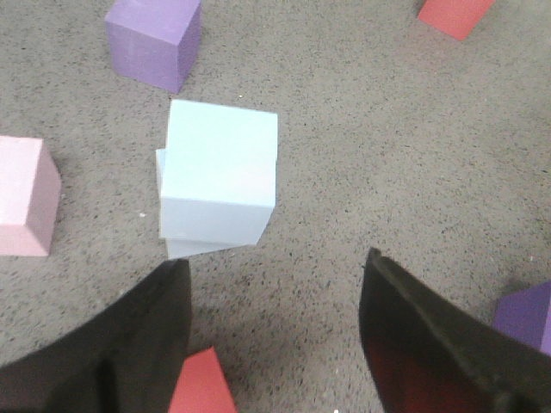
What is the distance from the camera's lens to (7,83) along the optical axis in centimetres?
35.2

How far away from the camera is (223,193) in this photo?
8.38 inches

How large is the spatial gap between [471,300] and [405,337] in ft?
0.996

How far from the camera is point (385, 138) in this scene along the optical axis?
0.416 metres

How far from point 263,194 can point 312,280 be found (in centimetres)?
13.8

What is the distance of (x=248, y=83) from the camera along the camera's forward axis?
16.10 inches

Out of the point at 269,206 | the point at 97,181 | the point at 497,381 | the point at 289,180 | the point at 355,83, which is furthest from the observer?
the point at 355,83

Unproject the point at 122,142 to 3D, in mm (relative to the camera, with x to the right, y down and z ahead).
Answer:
(-127, -37, 350)

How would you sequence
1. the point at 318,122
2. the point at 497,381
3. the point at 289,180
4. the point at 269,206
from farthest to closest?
the point at 318,122 > the point at 289,180 > the point at 269,206 > the point at 497,381

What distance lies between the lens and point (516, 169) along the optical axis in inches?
17.12

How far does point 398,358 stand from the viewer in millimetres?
92

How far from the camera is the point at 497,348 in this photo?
2.80 inches

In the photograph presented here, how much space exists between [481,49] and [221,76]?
32.5cm

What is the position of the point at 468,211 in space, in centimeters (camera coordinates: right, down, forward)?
(17.9, 2.2, 39.6)

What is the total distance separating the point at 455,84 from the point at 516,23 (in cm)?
17.2

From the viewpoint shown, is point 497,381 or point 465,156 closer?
point 497,381

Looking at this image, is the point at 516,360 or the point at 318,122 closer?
the point at 516,360

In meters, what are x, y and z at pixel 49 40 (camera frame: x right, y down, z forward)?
(-0.202, -0.132, 0.380)

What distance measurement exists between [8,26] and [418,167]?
15.62 inches

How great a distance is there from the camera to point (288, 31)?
1.493 ft

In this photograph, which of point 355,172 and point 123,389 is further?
point 355,172

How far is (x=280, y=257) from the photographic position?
0.334 meters

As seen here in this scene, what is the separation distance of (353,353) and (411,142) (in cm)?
21.3
